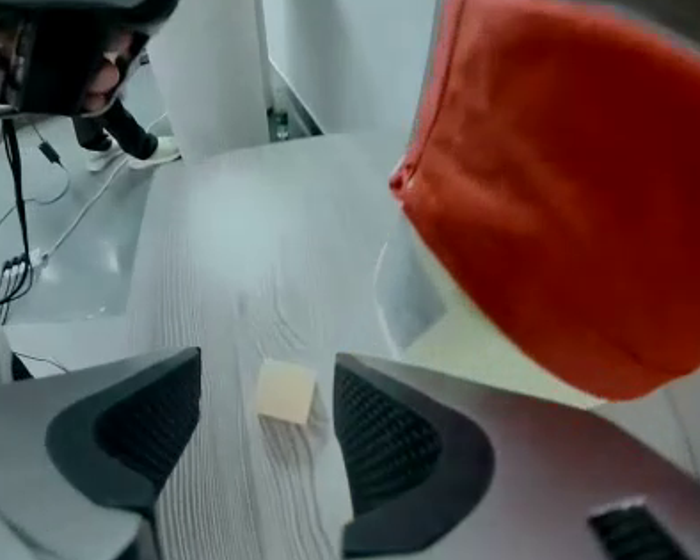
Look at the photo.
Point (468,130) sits 7.3 cm from the camera.
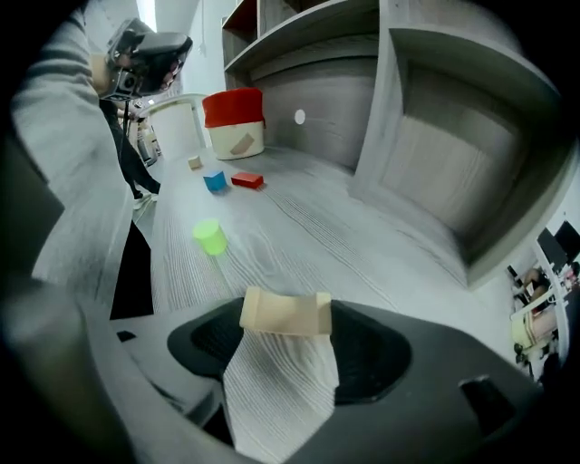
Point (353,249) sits 15.4 cm from the camera.
